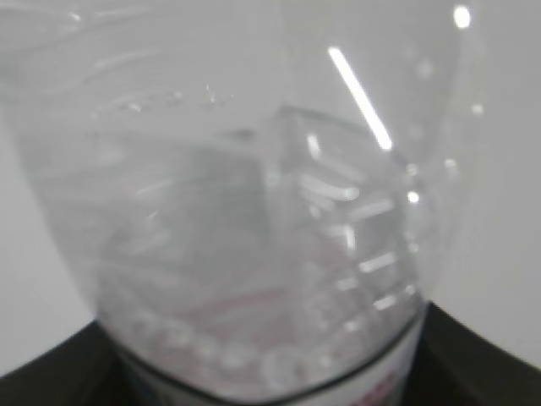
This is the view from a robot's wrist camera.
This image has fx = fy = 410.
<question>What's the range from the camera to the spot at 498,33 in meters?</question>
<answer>About 0.336m</answer>
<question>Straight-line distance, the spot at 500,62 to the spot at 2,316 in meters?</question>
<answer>About 0.416m</answer>
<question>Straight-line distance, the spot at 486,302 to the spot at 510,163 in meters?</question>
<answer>About 0.107m</answer>
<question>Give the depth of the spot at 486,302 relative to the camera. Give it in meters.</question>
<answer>About 0.314m</answer>
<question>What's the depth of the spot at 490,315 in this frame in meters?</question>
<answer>About 0.315m</answer>
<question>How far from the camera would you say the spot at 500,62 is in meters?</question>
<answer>About 0.332m</answer>
